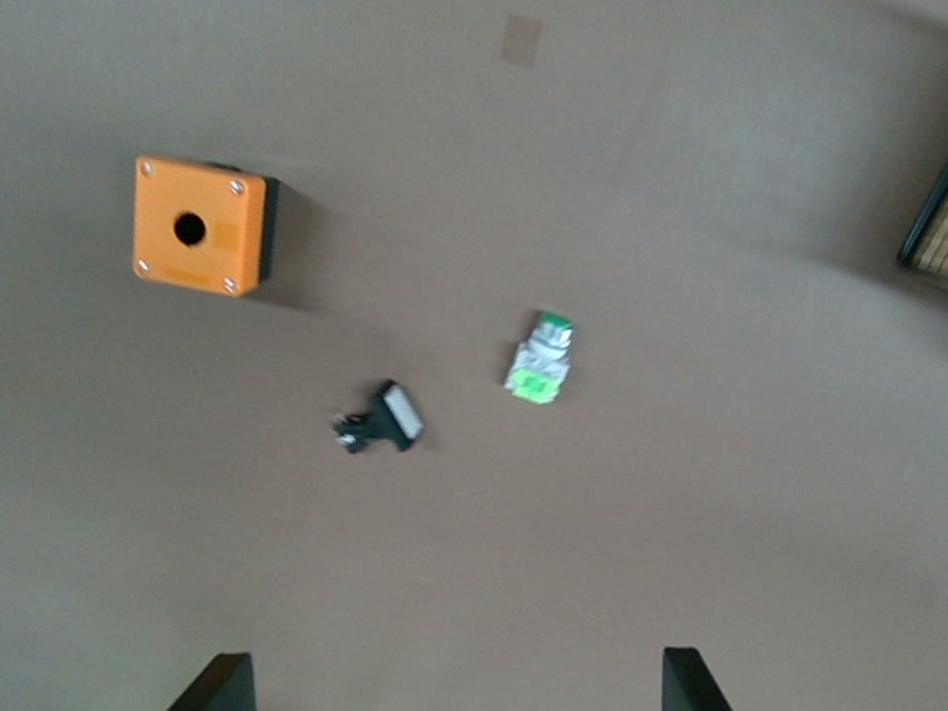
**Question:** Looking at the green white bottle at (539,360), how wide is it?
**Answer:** Just about 4.1 cm.

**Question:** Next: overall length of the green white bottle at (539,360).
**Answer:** My estimate is 6.8 cm.

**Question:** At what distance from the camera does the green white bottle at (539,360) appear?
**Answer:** Somewhere near 51.5 cm.

